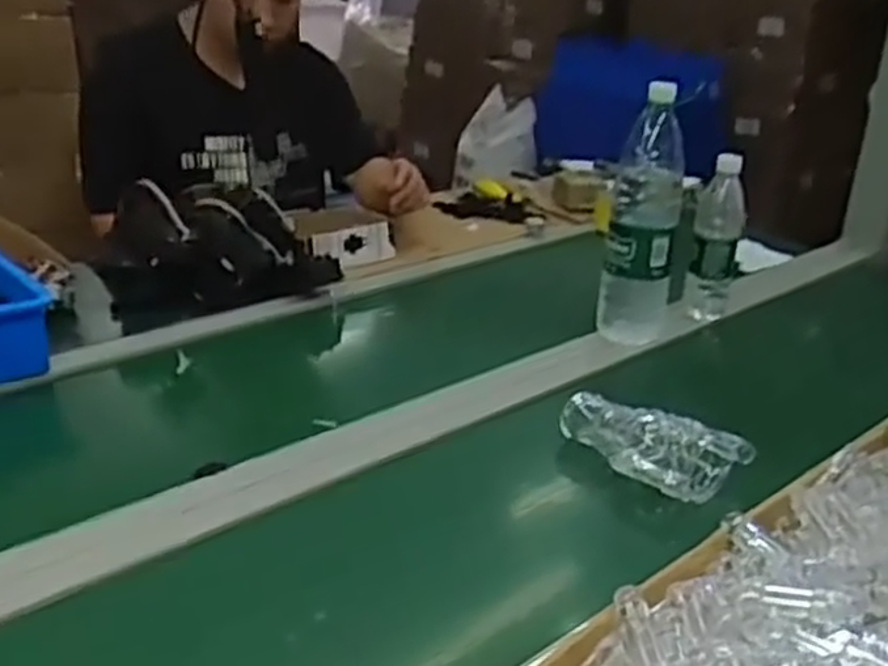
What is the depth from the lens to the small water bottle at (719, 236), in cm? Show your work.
Edge pixels: (730, 153), (703, 322)
Physical span parallel to the image plane ≈ 25.3 cm
Span in pixels = √((730 - 703)² + (322 - 153)²) = 171 px
Focal length ≈ 930 px
Distance from the camera = focal length · physical span / span in pixels = 930 · 25.3 / 171 = 137.6 cm
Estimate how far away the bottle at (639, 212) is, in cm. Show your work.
Edge pixels: (664, 81), (626, 345)
Physical span parallel to the image plane ≈ 35.1 cm
Span in pixels = √((664 - 626)² + (345 - 81)²) = 267 px
Distance from the camera = focal length · physical span / span in pixels = 930 · 35.1 / 267 = 122.3 cm
